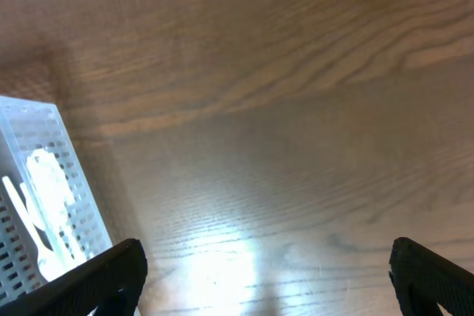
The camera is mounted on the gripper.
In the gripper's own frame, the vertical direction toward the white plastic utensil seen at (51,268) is down.
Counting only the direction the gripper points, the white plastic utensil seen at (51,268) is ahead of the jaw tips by 201 mm.
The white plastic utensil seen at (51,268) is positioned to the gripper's left.
